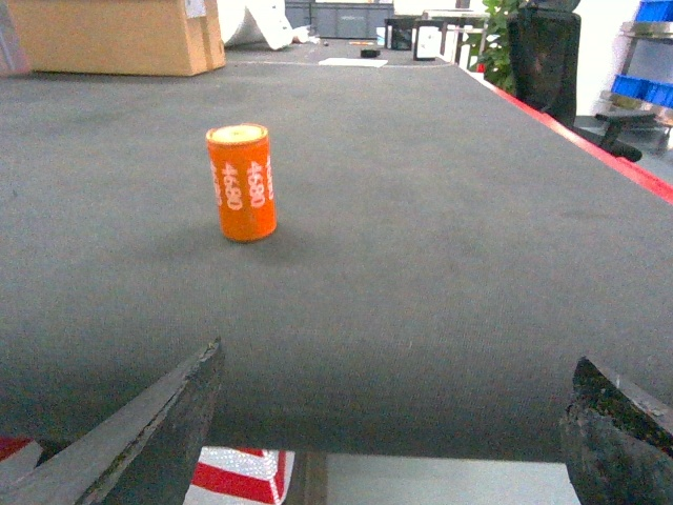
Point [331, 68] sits 130 cm from the camera.
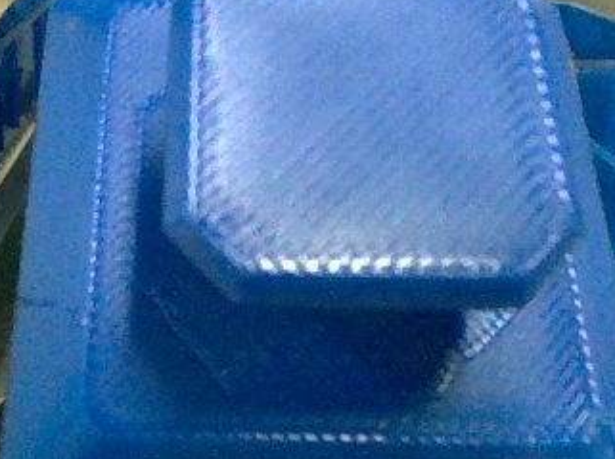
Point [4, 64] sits 101 cm from the camera.
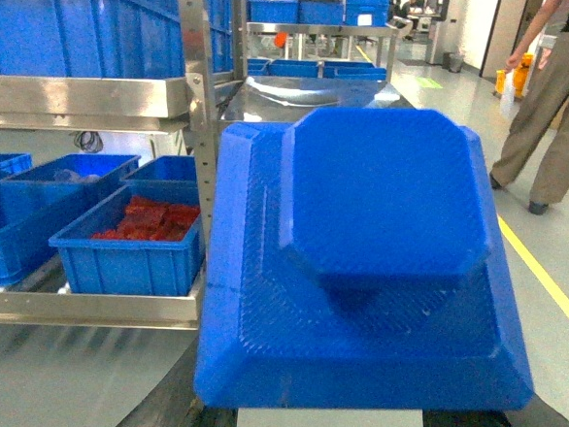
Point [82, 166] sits 185 cm from the camera.
